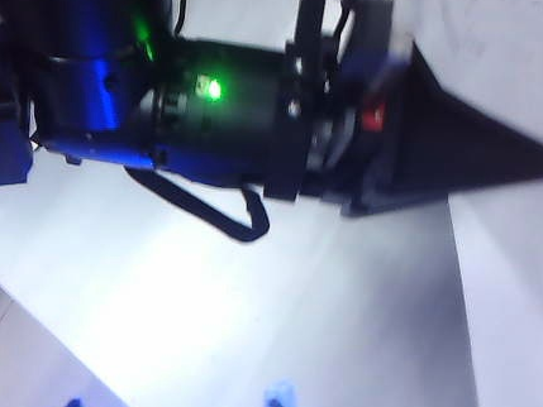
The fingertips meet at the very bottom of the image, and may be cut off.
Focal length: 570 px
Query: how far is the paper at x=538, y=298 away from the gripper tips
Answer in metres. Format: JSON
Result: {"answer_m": 0.220}
